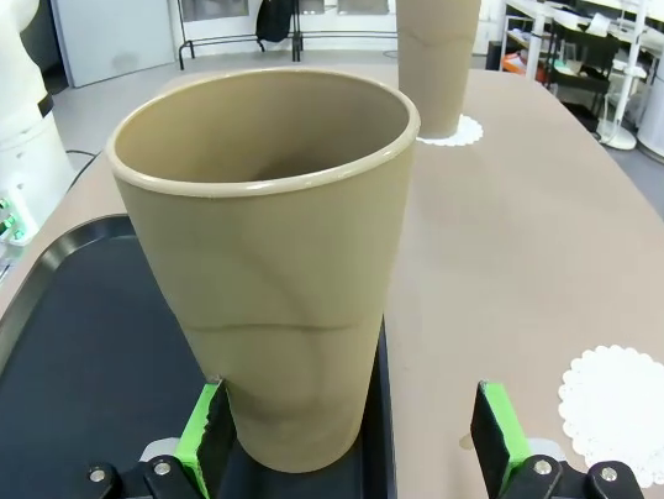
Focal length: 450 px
From where this photo was taken, how far away is the cup at column 273, row 267 in mm? Digits only.
103
How much distance separates the camera from the bare coaster at column 627, row 408 in mm? Digits only.
209
how far is it the cup at column 273, row 267 to pixel column 407, row 41
Give it in mm. Digits only.
375
Based on this photo, what's the distance between the bare coaster at column 627, row 408 and pixel column 546, row 429 in mm? Digits only.
58
